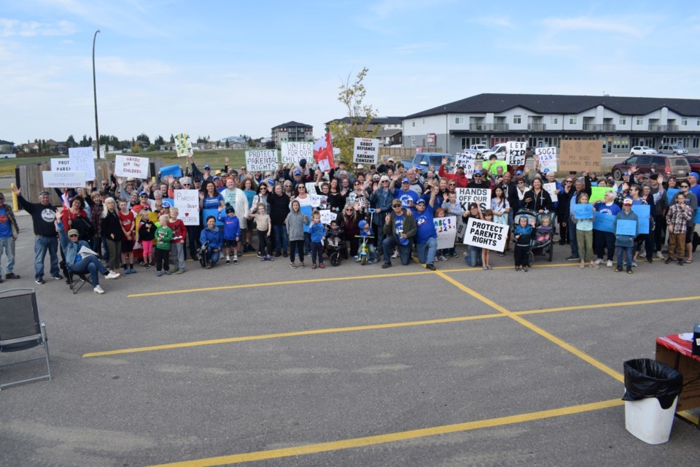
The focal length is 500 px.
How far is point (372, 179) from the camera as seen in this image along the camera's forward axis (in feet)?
45.9

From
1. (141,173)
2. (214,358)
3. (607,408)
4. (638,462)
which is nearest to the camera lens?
(638,462)

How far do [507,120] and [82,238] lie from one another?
247 feet

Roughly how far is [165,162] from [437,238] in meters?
40.5

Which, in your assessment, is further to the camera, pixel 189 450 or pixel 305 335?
pixel 305 335

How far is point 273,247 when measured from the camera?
1334cm

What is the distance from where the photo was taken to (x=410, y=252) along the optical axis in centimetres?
1200

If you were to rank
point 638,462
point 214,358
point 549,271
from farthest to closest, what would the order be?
point 549,271 > point 214,358 > point 638,462

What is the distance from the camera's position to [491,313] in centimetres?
853

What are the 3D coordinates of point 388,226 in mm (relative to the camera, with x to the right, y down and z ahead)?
(895, -162, 11742)

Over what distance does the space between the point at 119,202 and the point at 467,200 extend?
882 centimetres

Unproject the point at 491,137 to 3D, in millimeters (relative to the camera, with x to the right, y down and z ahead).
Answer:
(21891, -14801, 77500)

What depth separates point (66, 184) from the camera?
1208 centimetres

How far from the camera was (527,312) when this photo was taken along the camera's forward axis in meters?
8.53

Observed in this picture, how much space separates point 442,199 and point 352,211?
2.51 meters

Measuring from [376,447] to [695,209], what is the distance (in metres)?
10.8

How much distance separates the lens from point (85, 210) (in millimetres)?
11773

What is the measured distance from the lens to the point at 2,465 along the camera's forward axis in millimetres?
4617

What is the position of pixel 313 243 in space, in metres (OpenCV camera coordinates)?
(-0.86, 0.23, 11.98)

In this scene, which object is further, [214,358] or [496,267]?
[496,267]

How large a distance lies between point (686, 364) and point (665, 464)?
110 centimetres

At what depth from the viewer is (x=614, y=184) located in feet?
44.9

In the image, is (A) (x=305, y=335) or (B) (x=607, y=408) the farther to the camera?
(A) (x=305, y=335)
